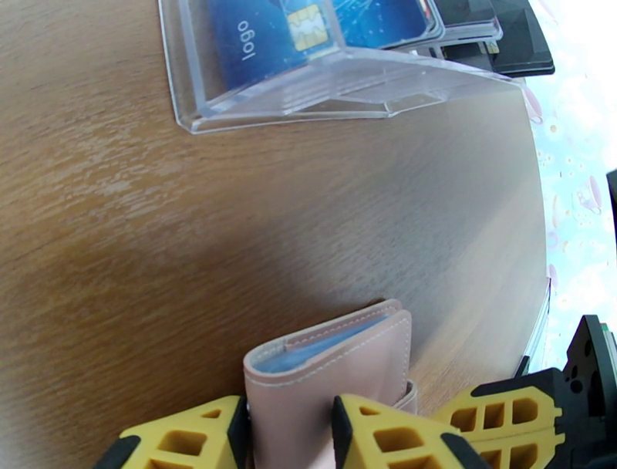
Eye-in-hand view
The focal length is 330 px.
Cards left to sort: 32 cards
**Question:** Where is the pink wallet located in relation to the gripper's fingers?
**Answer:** The pink wallet is between the yellow and black fingers of the gripper.

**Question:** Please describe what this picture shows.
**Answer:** A gripper with yellow and black fingers is positioned at a small pink wallet on a wooden surface, with a clear plastic holder containing blue cards nearby.

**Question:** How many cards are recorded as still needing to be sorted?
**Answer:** 32 cards.

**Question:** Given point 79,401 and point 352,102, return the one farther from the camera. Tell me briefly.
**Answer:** Seen from the camera, of point 79,401 and point 352,102 the further one is point 352,102.

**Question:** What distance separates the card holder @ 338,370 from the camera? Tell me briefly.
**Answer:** The card holder @ 338,370 has a depth from the camera of 8.8 cm.

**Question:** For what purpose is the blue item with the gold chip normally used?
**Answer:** It is normally used as a smart card, for example for making payments or for identification.

